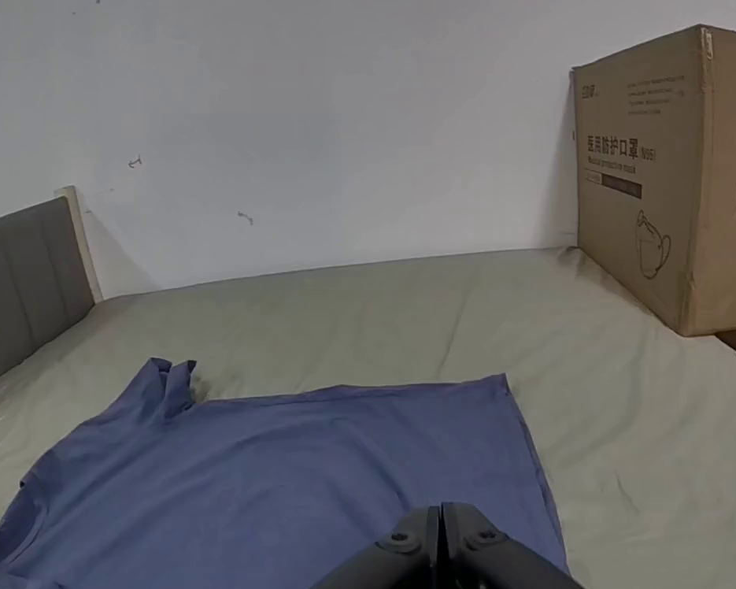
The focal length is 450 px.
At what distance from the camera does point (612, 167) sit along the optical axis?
840mm

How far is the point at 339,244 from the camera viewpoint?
4.010 ft

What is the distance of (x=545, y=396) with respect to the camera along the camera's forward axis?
52.0cm

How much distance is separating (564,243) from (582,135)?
1.000 ft

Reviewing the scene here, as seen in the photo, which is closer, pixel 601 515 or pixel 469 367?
pixel 601 515

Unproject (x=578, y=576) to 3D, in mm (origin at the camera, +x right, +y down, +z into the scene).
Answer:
(159, 225, 281)

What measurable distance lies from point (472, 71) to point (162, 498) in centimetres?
109.0

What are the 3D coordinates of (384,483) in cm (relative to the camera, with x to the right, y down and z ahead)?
(1.2, 18.5, 41.4)

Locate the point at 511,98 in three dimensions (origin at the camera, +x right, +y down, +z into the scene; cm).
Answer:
(34.7, -50.4, 103.2)

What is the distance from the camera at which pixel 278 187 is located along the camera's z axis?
1190mm

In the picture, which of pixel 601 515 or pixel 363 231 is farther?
pixel 363 231

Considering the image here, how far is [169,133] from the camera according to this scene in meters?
1.171

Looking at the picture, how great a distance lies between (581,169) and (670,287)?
1.712ft

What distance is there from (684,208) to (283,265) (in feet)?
3.299

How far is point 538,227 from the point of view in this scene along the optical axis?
1138 millimetres

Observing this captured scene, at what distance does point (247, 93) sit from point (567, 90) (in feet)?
2.739

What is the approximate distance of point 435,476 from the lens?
0.415 m

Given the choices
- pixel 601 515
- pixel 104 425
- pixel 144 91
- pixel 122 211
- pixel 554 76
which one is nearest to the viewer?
pixel 601 515

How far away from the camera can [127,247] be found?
1.303 metres

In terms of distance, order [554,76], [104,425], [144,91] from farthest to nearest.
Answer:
[144,91], [554,76], [104,425]

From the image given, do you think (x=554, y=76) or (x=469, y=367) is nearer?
(x=469, y=367)

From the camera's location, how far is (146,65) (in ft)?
3.640

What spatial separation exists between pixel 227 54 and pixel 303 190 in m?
0.437
